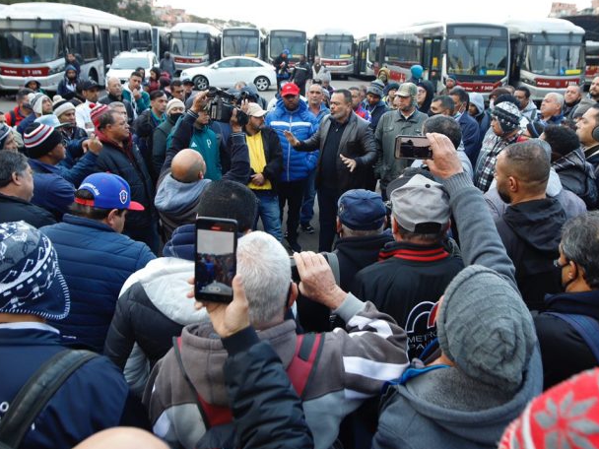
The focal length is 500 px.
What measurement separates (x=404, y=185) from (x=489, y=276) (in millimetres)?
1023

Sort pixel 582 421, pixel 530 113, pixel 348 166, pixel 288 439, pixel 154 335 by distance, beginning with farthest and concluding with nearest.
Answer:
pixel 530 113 → pixel 348 166 → pixel 154 335 → pixel 288 439 → pixel 582 421

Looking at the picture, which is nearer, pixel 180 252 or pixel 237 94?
pixel 180 252

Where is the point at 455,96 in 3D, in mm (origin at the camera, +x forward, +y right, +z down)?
(6578, 2093, -1728)

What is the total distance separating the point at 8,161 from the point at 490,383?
10.2ft

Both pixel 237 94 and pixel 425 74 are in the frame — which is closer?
pixel 237 94

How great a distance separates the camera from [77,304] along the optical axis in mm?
2587

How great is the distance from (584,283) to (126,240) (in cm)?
219

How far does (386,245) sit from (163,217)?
1.90 m

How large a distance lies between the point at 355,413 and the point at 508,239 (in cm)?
143

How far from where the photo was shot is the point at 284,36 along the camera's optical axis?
27.2 metres

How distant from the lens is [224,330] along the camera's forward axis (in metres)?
1.38

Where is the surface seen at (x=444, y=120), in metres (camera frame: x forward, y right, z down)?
(4.11, 1.21, -0.87)

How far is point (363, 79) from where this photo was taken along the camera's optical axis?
32622mm

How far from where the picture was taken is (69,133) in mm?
6485

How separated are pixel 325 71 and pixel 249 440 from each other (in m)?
10.9

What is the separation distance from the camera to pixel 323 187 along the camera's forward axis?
226 inches

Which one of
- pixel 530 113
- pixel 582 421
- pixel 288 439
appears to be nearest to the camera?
pixel 582 421

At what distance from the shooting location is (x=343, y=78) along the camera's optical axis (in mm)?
32920

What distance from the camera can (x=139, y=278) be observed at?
7.21 feet

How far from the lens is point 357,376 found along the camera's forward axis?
1630mm

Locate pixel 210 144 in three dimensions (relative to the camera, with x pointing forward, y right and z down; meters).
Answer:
(5.12, -0.91, -0.83)
